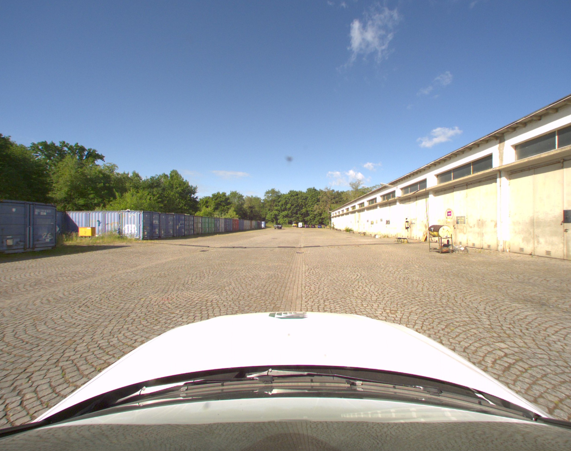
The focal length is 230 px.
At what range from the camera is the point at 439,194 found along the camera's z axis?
52.9ft

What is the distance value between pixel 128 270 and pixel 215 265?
297cm

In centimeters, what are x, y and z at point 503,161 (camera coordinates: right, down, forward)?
(1011, -291, 1078)

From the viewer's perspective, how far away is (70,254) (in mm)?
11687

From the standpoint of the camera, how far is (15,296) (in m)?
5.22

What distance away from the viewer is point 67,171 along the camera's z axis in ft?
124

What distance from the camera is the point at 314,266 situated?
28.4 ft

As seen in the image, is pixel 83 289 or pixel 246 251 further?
pixel 246 251

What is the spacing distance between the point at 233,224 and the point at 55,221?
3528 cm

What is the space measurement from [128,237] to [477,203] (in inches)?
996

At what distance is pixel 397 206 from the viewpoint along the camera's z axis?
918 inches

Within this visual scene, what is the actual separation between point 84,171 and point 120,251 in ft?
117

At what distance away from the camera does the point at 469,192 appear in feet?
43.5

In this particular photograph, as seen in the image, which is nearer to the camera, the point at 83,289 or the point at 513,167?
the point at 83,289

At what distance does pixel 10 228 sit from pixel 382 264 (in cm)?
1683

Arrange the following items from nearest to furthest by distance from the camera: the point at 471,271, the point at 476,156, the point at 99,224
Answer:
the point at 471,271 → the point at 476,156 → the point at 99,224

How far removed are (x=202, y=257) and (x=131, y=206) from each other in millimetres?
22515

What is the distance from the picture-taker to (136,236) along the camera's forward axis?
20.1m

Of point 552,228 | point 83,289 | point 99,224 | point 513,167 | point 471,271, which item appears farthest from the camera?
point 99,224

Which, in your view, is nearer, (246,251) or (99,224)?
(246,251)

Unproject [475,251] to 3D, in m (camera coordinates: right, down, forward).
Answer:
(9.00, 1.24, 11.03)

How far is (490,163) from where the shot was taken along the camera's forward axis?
11.8 metres

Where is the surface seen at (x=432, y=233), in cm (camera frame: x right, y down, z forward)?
(720, 38, 1140)
